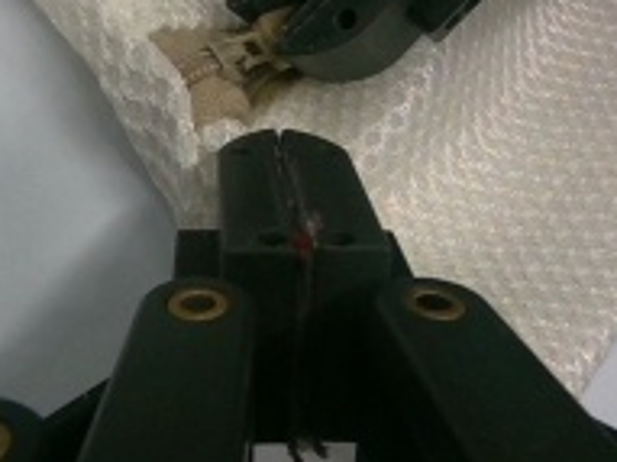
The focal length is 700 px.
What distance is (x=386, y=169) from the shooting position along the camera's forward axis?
0.361 feet

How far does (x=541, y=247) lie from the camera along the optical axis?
12.6 cm

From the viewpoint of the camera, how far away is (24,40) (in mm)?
104

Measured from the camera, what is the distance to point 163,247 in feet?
0.313

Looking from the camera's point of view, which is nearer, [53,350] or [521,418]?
[521,418]

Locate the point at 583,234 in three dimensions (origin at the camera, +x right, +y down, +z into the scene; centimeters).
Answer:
(4.7, 0.0, 12.9)

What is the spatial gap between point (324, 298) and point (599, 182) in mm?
81

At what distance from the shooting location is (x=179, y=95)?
0.302ft

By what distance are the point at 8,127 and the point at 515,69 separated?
9.7 centimetres

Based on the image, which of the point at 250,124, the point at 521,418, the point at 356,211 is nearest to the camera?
the point at 521,418

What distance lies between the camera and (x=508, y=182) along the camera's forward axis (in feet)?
0.428

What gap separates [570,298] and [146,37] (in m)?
0.075

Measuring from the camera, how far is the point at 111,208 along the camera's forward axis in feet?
0.322

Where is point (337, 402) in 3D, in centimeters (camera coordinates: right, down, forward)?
(0.3, 1.8, 7.7)

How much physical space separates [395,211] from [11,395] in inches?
2.38

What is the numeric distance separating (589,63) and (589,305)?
0.192ft

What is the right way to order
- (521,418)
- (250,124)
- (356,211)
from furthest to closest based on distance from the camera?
(250,124)
(356,211)
(521,418)

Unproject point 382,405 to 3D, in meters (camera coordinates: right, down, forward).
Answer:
(0.007, 0.017, 0.072)

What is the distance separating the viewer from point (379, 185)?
0.357ft

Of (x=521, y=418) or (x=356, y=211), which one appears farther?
(x=356, y=211)

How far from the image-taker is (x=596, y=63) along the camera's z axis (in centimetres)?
15.1

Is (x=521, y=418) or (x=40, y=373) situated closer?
(x=521, y=418)
